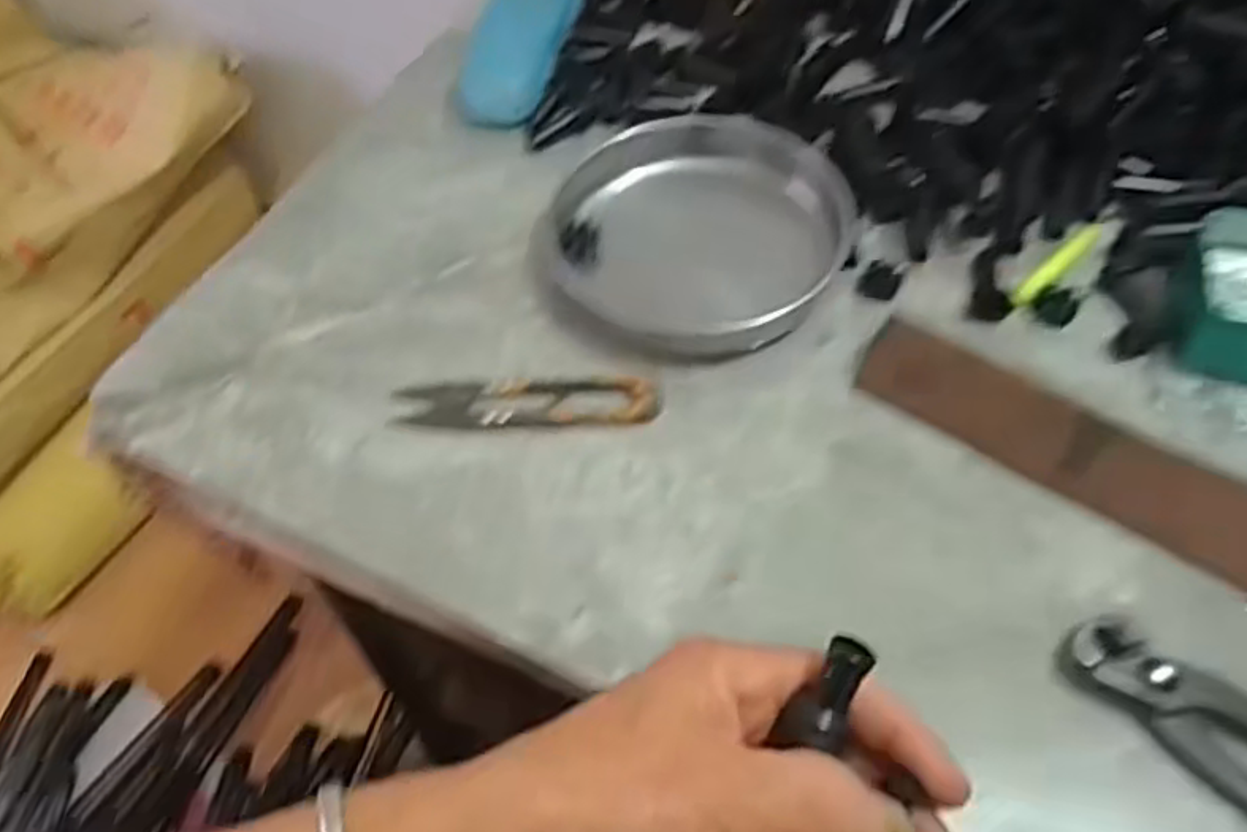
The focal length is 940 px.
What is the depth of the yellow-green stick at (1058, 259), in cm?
43.7
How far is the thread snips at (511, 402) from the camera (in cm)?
41.2
